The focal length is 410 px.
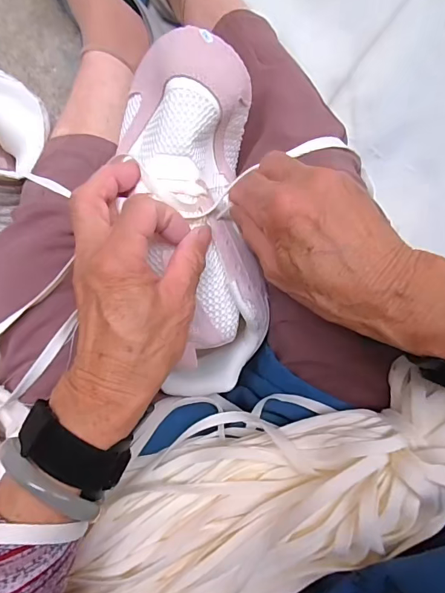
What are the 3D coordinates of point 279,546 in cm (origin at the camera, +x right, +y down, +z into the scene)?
(3.3, 14.8, 24.3)

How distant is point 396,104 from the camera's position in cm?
58.1

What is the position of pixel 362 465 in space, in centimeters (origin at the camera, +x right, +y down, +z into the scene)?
(8.1, 9.7, 23.8)

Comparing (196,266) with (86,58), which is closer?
(196,266)

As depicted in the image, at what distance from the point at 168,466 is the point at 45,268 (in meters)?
0.17

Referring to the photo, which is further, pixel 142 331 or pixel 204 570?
pixel 204 570

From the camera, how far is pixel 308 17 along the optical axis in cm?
57.8

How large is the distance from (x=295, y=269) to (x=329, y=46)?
0.51 metres

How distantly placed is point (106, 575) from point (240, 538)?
0.296 feet

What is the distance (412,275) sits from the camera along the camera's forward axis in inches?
8.15

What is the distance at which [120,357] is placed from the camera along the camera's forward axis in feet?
0.70

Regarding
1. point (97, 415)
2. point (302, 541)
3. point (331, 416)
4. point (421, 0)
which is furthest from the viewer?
point (421, 0)

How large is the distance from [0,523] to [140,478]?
104mm

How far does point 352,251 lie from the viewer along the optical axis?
0.686 ft

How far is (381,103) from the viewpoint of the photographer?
22.68 inches

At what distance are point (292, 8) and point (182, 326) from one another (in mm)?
553

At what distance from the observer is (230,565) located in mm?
251

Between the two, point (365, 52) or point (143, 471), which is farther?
point (365, 52)

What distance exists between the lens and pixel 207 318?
0.28 metres

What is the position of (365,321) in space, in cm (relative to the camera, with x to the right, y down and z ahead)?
(7.4, 1.3, 21.4)

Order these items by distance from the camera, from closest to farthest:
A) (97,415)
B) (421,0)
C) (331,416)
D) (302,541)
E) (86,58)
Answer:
1. (97,415)
2. (302,541)
3. (331,416)
4. (86,58)
5. (421,0)

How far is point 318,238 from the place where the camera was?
20.9 centimetres

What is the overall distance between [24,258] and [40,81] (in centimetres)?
40.5
